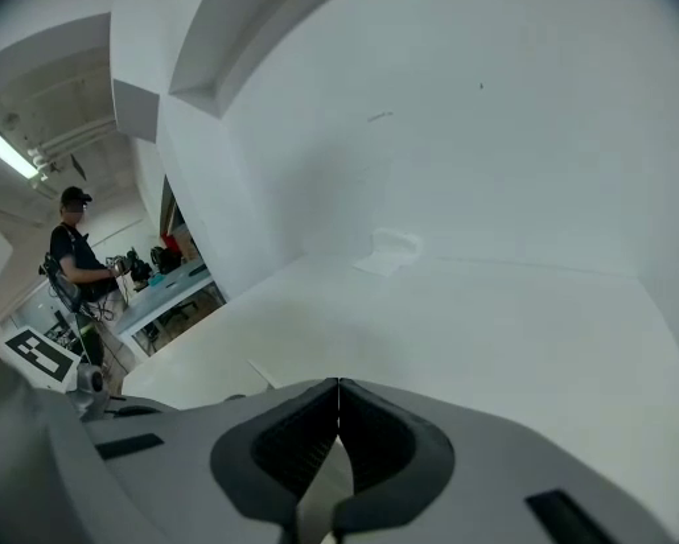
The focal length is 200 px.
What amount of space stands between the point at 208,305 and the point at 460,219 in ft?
10.934

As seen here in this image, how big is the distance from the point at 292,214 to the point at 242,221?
0.835 ft

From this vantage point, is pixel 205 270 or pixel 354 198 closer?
pixel 354 198

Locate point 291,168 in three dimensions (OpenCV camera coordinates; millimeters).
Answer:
(-132, -283, 506)

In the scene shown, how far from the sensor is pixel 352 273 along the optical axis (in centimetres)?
43.0

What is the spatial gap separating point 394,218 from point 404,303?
189 mm

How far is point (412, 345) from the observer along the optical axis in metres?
0.219

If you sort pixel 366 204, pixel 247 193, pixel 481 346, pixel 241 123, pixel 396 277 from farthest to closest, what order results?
1. pixel 247 193
2. pixel 241 123
3. pixel 366 204
4. pixel 396 277
5. pixel 481 346

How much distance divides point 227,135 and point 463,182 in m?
0.787

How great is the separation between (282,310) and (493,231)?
1.336ft

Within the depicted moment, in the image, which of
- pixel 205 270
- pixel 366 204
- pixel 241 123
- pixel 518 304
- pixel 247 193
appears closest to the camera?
pixel 518 304

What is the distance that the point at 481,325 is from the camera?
20.7cm

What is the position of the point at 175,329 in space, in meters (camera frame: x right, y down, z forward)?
(-2.342, 0.797, 2.320)

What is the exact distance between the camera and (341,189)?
44.2 cm

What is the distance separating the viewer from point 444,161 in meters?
0.283

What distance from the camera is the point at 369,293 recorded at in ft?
1.127

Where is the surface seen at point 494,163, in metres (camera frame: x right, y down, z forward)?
(0.233, -0.168, 0.235)

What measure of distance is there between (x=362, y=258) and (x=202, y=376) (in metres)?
0.401

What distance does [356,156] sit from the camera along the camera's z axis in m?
0.378

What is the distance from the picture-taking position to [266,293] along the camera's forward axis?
1.531ft

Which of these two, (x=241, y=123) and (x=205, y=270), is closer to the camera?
(x=241, y=123)

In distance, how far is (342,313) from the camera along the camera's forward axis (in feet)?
1.033

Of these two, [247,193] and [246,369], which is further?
[247,193]
